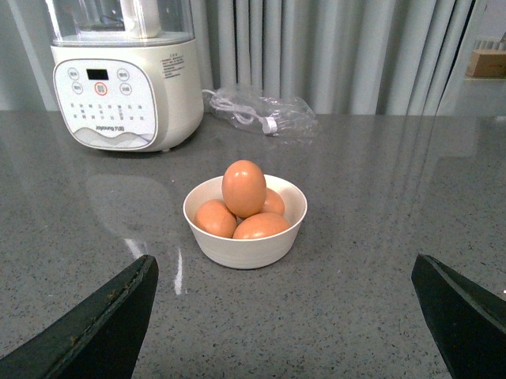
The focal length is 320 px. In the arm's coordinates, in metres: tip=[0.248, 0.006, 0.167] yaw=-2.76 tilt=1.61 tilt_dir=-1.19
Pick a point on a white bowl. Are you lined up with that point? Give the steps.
White bowl: at (244, 251)
Spot straight below the gripper: below the picture
Error right in the picture ~ -0.019 m
Error up in the picture ~ 0.135 m
Picture right, in the arm's axes = (cos(yaw), sin(yaw)) = (cos(-2.76), sin(-2.76)) = (-0.928, -0.372)
Picture up, in the arm's axes = (-sin(yaw), cos(yaw)) = (0.372, -0.928)
Move = error right * picture right + error up * picture up = -0.019 * (-0.928, -0.372) + 0.135 * (0.372, -0.928) = (0.068, -0.118) m
Target = tip + move = (0.248, 0.006) + (0.068, -0.118) = (0.316, -0.112) m
Length of the move = sqrt(0.068**2 + (-0.118)**2) = 0.136 m
Lined up (within 0.02 m)? 0.136 >= 0.02, so no
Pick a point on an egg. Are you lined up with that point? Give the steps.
Egg: at (244, 188)
Spot straight below the gripper: below the picture
Error right in the picture ~ -0.018 m
Error up in the picture ~ 0.174 m
Picture right, in the arm's axes = (cos(yaw), sin(yaw)) = (cos(-2.76), sin(-2.76)) = (-0.928, -0.372)
Picture up, in the arm's axes = (-sin(yaw), cos(yaw)) = (0.372, -0.928)
Move = error right * picture right + error up * picture up = -0.018 * (-0.928, -0.372) + 0.174 * (0.372, -0.928) = (0.081, -0.155) m
Target = tip + move = (0.248, 0.006) + (0.081, -0.155) = (0.329, -0.149) m
Length of the move = sqrt(0.081**2 + (-0.155)**2) = 0.175 m
Lined up (within 0.02 m)? 0.175 >= 0.02, so no
